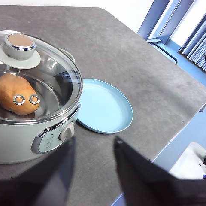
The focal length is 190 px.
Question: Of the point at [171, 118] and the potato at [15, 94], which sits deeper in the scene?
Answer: That would be the point at [171, 118].

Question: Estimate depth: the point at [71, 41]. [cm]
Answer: Roughly 75.8 centimeters.

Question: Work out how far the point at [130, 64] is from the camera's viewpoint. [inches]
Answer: About 31.8 inches from the camera.

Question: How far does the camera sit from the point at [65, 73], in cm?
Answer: 42.2 centimeters from the camera.

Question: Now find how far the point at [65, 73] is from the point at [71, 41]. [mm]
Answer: approx 382 millimeters

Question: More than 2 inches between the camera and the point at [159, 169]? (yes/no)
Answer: Yes.

